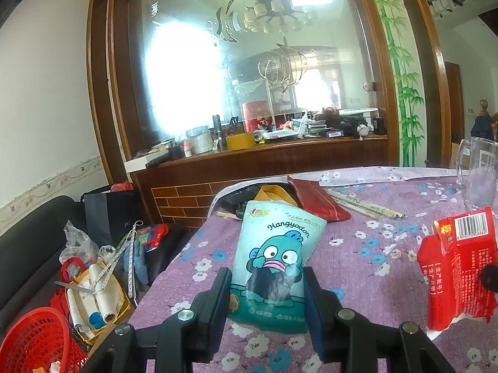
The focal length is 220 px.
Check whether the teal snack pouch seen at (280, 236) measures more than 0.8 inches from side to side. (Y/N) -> Y
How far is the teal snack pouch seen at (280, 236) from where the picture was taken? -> 4.7 inches.
